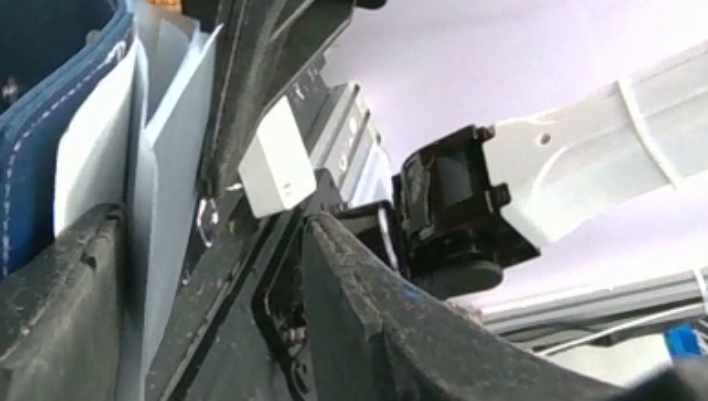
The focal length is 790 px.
Camera-to-point (632, 326) range?
[A] 42.0cm
[B] 170.4cm
[C] 343.0cm
[D] 84.6cm
D
Camera-to-point (196, 165) range?
[A] 36.7cm
[B] 25.7cm
[C] 12.6cm
[D] 18.0cm
D
Camera-to-point (655, 22) range?
[A] 73.7cm
[B] 37.8cm
[C] 19.4cm
A
